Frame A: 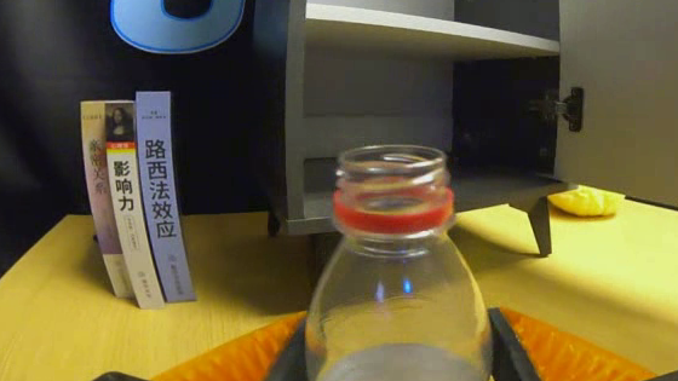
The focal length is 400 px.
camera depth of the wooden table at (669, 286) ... 14.4 inches
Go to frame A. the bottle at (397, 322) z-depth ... 3.9 inches
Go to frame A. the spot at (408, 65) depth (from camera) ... 24.5 inches
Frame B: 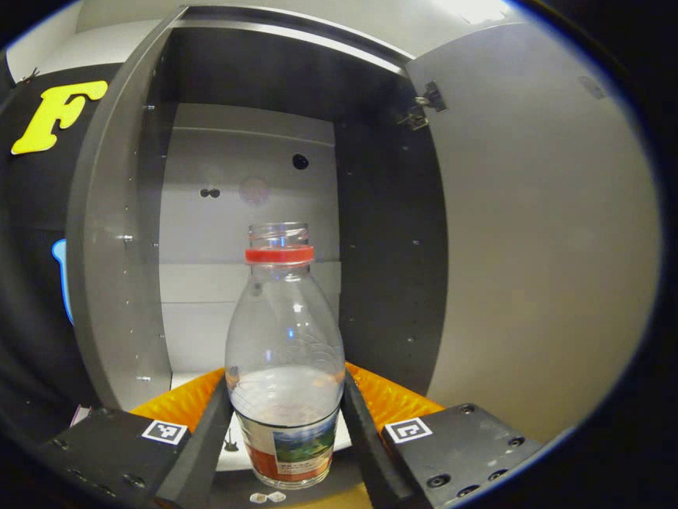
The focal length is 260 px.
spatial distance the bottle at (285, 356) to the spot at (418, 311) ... 11.6 inches
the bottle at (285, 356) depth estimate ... 3.6 inches
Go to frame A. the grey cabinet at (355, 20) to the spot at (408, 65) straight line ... 13.6 inches
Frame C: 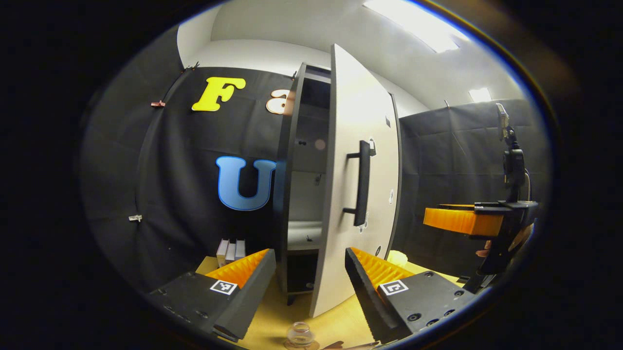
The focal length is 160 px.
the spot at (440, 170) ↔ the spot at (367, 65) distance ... 56.6 inches
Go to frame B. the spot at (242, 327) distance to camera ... 3.9 inches
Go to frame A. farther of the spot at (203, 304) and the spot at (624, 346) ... the spot at (203, 304)
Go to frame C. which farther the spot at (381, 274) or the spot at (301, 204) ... the spot at (301, 204)
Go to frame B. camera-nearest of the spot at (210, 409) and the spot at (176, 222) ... the spot at (210, 409)
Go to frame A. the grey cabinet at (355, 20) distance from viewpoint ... 12.0 inches
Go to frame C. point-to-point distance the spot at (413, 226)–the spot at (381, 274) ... 57.0 inches
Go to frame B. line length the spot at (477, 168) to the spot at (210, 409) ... 13.1 inches
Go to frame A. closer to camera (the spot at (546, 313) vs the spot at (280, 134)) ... the spot at (280, 134)
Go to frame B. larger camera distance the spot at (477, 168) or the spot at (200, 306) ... the spot at (200, 306)
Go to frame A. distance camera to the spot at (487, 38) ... 14.0 inches
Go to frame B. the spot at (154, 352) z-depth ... 9.7 inches
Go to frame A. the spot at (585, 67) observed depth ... 15.2 inches
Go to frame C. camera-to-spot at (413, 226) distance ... 44.5 inches
